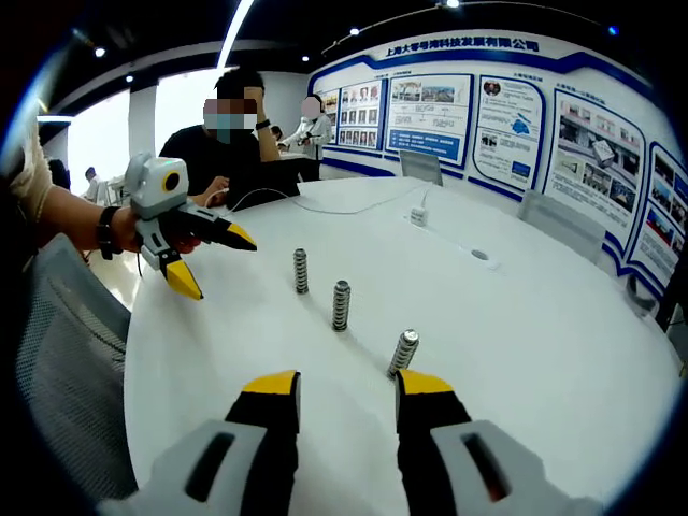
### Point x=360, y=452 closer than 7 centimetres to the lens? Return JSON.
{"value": false}

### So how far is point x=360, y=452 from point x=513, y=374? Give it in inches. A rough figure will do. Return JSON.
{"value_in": 7}

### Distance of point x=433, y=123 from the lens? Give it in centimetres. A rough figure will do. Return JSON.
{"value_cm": 198}

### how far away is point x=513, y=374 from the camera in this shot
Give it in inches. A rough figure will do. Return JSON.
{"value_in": 7}

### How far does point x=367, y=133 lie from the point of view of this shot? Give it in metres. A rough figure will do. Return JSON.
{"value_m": 2.88}

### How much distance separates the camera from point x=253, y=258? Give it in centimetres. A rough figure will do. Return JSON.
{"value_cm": 34}

